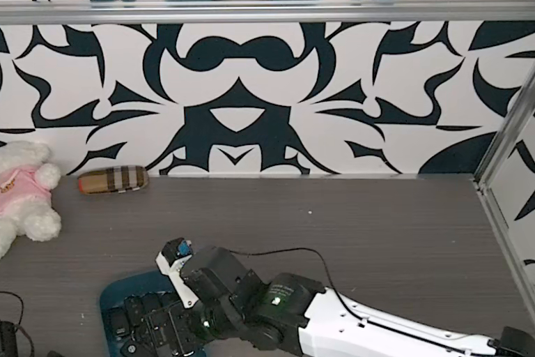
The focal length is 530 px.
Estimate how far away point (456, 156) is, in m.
1.234
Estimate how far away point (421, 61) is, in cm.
104.2
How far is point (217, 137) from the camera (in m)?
1.181
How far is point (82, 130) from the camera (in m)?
1.148
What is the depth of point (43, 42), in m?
0.999
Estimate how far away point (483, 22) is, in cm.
98.5
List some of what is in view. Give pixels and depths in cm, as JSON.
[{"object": "black car key", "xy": [120, 323], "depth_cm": 96.2}, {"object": "teal plastic storage box", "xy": [118, 287], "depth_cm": 96.7}, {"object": "black car key right side", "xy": [185, 342], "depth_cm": 69.3}, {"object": "black car key", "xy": [154, 336], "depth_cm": 69.1}, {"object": "brown checkered pouch", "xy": [110, 180], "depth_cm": 116.1}, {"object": "white teddy bear pink shirt", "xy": [18, 200], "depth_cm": 106.5}]
